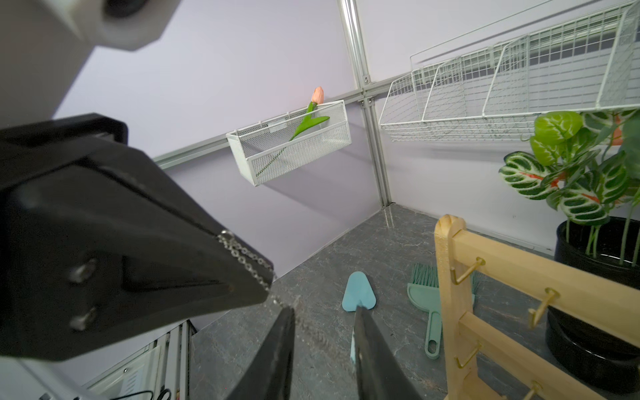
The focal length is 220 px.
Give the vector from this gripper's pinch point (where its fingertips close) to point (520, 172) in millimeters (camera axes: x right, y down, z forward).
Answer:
(248, -76, 185)

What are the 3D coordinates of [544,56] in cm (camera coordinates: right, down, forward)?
(37.4, -21.6, 37.5)

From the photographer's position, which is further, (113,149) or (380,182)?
(380,182)

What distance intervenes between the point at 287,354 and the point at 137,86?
59.3 cm

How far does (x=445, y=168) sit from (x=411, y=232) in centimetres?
18.8

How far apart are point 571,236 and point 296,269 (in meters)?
0.558

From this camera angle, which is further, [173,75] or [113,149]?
[173,75]

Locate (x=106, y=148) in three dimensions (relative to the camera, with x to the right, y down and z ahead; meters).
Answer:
(-0.077, -0.015, 0.081)

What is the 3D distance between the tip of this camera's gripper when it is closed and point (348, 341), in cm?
39.3

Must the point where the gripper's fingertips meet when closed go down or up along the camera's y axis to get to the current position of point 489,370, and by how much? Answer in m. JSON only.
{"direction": "down", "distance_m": 0.187}

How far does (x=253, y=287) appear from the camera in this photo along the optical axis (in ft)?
0.297

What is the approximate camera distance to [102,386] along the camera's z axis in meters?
0.491

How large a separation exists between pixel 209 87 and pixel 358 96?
0.433 metres

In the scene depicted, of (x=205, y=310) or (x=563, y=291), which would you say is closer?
(x=205, y=310)

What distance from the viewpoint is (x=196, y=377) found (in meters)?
0.448

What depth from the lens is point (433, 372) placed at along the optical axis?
34.2cm

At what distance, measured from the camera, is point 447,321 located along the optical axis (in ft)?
0.705

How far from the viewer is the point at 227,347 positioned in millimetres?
488

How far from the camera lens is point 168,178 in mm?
86

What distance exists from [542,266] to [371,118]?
686mm

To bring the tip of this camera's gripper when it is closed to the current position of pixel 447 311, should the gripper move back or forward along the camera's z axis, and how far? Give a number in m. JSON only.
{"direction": "forward", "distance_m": 0.117}

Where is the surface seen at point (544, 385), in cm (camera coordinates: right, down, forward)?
(16.3, 13.2, 16.4)

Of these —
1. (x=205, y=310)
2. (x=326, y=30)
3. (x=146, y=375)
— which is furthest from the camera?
(x=326, y=30)

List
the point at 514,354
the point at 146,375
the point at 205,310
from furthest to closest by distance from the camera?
the point at 146,375, the point at 514,354, the point at 205,310

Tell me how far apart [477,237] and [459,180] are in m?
0.485

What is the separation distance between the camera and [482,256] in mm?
164

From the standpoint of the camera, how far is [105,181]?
7.3 cm
